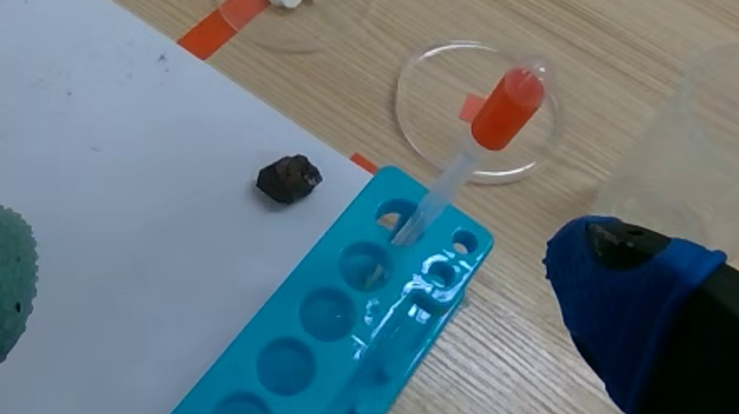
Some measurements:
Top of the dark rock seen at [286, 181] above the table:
2.1 centimetres
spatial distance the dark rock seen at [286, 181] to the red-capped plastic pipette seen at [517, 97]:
15.3 centimetres
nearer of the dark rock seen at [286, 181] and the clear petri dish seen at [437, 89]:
the dark rock
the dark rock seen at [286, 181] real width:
2.5 centimetres
